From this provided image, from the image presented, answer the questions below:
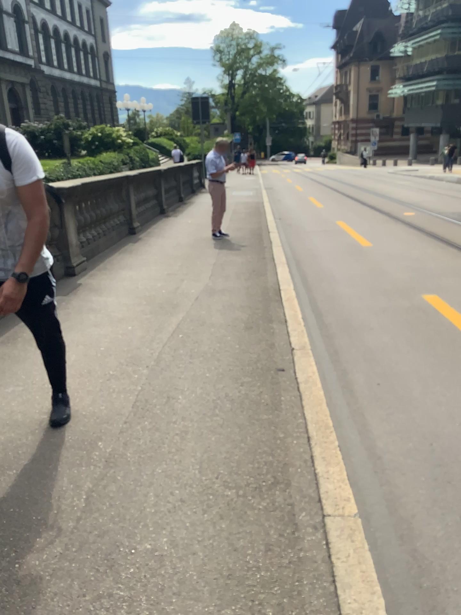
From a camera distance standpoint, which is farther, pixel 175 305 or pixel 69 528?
pixel 175 305

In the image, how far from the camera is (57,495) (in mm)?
2180

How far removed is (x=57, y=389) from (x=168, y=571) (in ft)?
4.25

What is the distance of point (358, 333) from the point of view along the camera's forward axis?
13.9 feet

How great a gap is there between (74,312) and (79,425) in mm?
2046

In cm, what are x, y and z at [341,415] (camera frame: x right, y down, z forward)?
(66, 68, 299)

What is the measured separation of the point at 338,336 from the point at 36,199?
8.96ft

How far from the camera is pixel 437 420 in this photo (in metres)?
2.89

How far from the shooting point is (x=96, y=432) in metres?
2.65

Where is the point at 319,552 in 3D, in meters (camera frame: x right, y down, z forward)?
(0.33, 0.93, 1.87)

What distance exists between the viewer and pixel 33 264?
7.77ft

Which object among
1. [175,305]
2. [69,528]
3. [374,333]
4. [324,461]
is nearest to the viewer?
[69,528]

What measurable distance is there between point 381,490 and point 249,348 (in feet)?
5.30

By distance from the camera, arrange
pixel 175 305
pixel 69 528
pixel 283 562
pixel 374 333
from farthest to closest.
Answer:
pixel 175 305 > pixel 374 333 > pixel 69 528 > pixel 283 562

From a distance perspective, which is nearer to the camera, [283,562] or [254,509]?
[283,562]

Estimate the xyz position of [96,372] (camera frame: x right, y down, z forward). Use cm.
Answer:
(-89, 47, 336)

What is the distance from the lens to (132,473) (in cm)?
232

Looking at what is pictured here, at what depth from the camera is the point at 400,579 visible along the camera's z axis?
1858 mm

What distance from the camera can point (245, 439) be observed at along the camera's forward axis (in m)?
2.59

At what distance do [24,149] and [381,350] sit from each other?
2.85 m

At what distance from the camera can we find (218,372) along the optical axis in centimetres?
336

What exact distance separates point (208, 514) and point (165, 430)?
2.29 ft

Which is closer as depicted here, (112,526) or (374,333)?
(112,526)
